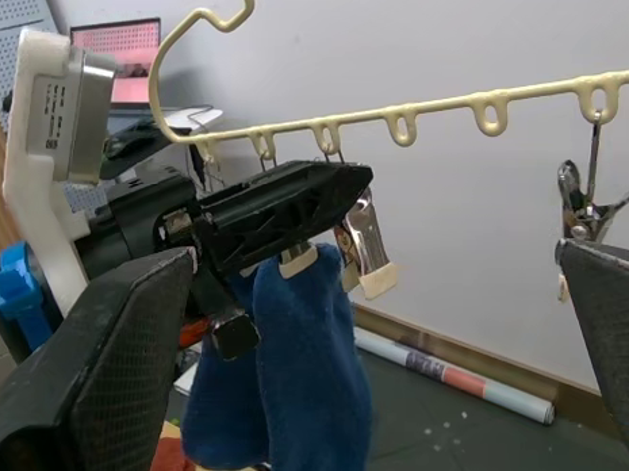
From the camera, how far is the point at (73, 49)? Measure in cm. 15.5 cm
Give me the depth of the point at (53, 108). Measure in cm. 15.6 cm
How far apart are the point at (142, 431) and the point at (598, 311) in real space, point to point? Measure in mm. 77 mm
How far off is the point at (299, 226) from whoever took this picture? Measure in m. 0.205 m
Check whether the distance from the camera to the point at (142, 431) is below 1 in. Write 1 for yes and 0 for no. 0
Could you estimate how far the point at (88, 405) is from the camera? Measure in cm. 6.4 cm
